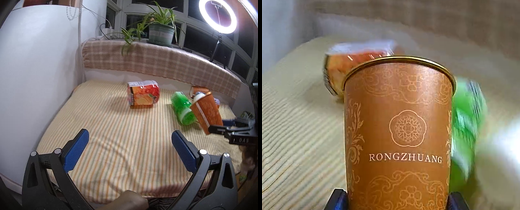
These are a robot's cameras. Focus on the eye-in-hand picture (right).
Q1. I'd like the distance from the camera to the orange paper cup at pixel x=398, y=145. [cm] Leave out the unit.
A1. 9.3

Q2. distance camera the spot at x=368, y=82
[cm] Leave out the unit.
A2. 10.1

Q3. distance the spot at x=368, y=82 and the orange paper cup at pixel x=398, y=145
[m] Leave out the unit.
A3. 0.031

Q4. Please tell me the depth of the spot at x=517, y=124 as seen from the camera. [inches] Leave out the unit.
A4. 7.8

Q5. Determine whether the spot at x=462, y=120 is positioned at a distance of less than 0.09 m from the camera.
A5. no

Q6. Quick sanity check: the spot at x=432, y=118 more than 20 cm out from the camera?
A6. no

